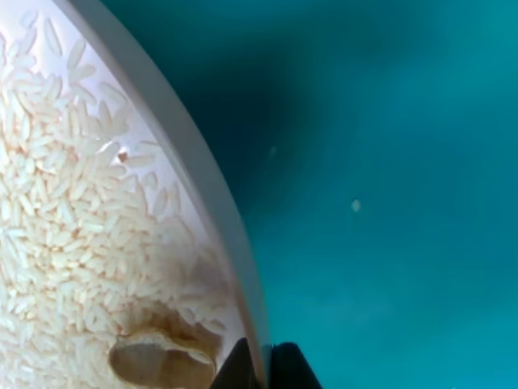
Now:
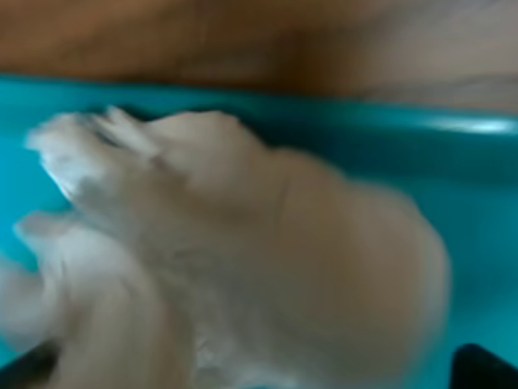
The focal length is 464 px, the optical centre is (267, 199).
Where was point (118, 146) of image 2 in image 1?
out of view
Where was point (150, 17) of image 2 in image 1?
out of view
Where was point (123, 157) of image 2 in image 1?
out of view
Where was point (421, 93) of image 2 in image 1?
out of view
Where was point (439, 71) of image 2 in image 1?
out of view
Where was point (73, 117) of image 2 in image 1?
out of view
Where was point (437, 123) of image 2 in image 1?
out of view
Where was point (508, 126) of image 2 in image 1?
out of view
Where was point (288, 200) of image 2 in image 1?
out of view
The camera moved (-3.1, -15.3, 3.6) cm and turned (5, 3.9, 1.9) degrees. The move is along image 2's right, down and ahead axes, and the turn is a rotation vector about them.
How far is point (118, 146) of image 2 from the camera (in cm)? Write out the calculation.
In image 1: out of view, so can't triangulate
Depth by eye ≈ 10.5 cm
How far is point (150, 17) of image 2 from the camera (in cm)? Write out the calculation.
In image 1: out of view, so can't triangulate
Depth by eye ≈ 10.9 cm
